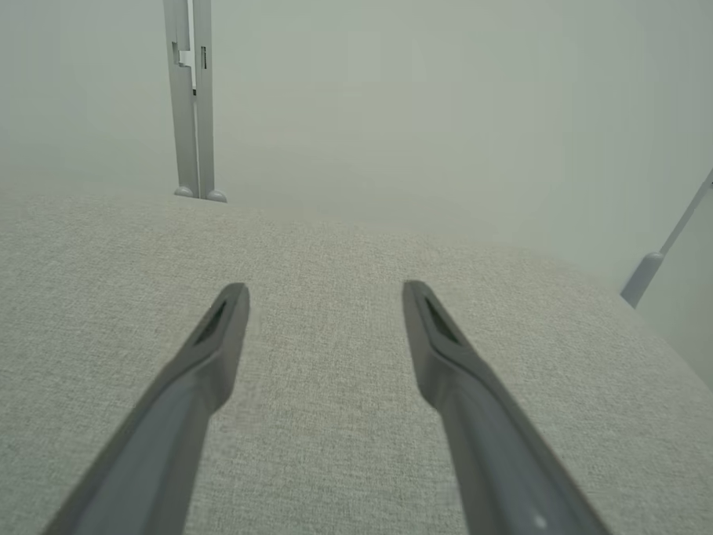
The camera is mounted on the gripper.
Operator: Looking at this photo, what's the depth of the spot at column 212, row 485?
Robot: About 18 centimeters
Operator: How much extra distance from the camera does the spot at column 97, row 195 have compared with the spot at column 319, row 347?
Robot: About 14 centimeters
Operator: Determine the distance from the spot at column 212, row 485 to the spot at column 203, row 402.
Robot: About 14 centimeters
